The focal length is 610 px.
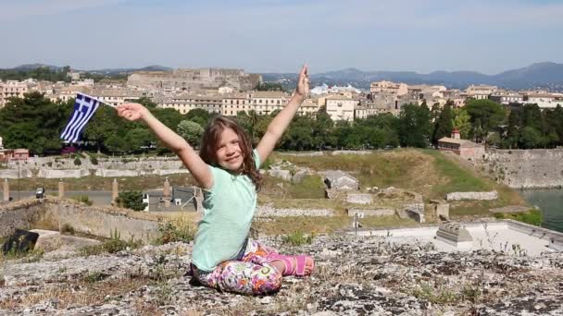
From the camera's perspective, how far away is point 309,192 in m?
42.4

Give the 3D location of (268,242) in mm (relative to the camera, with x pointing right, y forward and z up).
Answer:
(-175, 8570, -1186)

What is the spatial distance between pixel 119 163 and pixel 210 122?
47.5 metres

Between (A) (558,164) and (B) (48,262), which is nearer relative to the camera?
(B) (48,262)

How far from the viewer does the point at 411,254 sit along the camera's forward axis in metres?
7.03

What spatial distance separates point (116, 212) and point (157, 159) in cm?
3040

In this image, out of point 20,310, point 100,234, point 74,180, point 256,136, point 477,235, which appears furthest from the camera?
point 256,136

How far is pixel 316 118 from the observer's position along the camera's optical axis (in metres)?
73.4

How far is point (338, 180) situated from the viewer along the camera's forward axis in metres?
42.4

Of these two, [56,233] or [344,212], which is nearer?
[56,233]

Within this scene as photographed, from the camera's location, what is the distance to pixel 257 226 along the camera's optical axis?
24.6 meters

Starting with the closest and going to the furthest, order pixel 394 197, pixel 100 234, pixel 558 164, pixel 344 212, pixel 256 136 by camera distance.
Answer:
pixel 100 234 < pixel 344 212 < pixel 394 197 < pixel 256 136 < pixel 558 164

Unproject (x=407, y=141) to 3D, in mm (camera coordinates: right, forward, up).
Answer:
(14403, 69750, 1847)

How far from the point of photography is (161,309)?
4.75m

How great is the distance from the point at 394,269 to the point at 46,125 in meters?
55.4

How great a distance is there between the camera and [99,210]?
21594 mm

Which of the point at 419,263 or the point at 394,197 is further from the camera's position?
the point at 394,197

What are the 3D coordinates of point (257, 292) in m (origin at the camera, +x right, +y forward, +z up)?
(-0.19, 4.99, -1.10)

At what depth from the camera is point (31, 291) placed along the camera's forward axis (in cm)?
556

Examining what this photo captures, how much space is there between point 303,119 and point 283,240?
58.8 metres

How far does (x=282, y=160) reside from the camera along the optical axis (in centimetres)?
5138

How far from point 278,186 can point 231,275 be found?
3850 centimetres

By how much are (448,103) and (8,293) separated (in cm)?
7787
